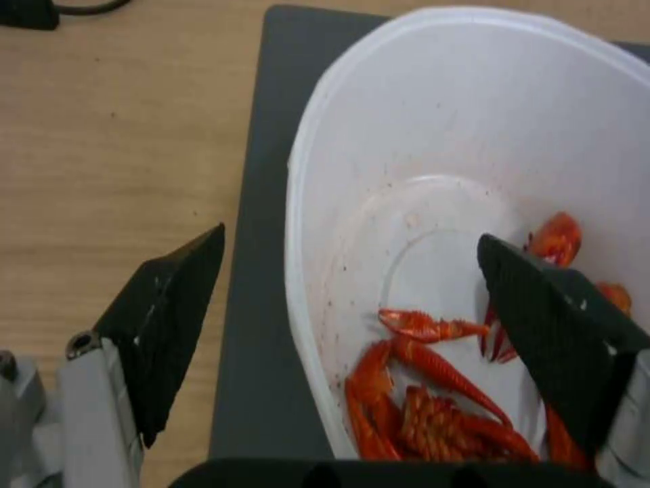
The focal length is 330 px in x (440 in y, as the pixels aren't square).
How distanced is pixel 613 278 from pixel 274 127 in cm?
25.8

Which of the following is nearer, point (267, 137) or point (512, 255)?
point (512, 255)

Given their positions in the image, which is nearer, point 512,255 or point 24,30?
point 512,255

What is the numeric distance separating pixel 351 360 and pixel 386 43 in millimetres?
144

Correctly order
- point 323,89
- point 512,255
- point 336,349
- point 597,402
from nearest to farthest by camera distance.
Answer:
point 597,402 < point 512,255 < point 323,89 < point 336,349

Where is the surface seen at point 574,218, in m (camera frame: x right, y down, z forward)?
(0.171, -0.014, 0.221)

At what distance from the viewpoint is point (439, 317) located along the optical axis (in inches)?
8.87

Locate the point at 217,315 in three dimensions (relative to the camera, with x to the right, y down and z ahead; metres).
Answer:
(-0.071, 0.034, 0.218)

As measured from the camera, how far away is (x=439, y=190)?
0.826 feet

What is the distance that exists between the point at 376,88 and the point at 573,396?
0.158m

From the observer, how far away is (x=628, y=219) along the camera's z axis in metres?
0.200

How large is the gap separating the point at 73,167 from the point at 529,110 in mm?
334

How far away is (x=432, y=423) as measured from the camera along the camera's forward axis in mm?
168

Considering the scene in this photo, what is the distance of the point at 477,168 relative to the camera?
0.796 ft

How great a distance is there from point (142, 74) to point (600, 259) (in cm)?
38.0

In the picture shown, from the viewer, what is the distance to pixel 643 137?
0.191m

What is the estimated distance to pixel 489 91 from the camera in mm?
215

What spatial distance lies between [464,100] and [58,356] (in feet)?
0.936

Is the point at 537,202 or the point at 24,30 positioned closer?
the point at 537,202

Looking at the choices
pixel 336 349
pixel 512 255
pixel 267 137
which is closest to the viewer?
pixel 512 255

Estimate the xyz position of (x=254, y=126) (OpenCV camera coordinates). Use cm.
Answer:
(-6.0, -7.8, 28.6)

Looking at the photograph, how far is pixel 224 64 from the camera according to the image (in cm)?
31.5

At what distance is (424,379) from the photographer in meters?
0.198
